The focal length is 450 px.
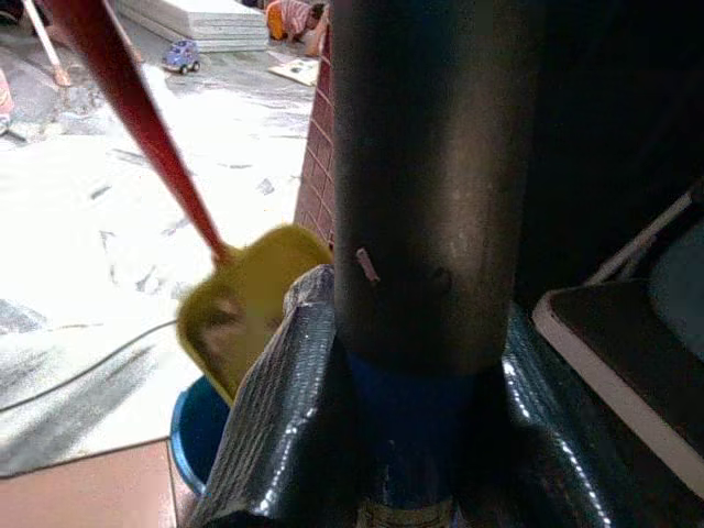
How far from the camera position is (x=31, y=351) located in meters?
0.952

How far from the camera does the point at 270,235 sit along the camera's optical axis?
524mm

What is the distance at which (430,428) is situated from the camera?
63 millimetres

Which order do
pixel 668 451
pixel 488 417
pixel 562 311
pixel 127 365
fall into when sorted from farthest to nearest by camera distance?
pixel 127 365 → pixel 562 311 → pixel 668 451 → pixel 488 417

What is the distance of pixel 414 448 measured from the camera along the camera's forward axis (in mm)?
64

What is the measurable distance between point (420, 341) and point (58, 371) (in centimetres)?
109.2

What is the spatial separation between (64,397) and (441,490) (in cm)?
103.7

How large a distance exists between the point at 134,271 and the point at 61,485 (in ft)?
1.815

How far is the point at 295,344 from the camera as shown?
0.213 ft

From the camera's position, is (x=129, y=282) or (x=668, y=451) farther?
(x=129, y=282)

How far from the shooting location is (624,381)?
65.0cm

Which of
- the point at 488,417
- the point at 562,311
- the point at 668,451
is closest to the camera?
the point at 488,417

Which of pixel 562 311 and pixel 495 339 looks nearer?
pixel 495 339

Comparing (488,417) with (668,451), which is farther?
(668,451)

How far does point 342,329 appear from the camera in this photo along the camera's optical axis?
63 millimetres

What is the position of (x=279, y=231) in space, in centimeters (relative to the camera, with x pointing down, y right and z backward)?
(-2.9, -8.4, -52.7)

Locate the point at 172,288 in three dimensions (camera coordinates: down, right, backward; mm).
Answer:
(86, -469, -1171)

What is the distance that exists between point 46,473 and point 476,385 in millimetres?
979

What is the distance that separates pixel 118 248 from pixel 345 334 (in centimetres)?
135.3

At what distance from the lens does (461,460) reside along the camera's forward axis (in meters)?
0.067

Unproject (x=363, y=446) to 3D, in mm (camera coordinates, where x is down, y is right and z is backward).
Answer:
(27, 2, -63)

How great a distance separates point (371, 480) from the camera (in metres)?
0.067
